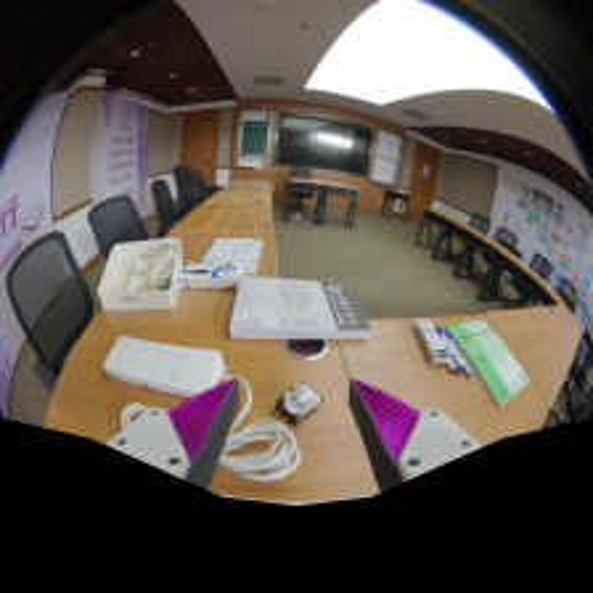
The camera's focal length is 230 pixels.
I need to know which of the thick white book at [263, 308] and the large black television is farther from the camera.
The large black television
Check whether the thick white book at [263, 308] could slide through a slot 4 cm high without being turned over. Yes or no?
Yes
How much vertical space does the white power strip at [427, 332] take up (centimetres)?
About 2.7 cm
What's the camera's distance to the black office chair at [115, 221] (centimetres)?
About 98.1 cm
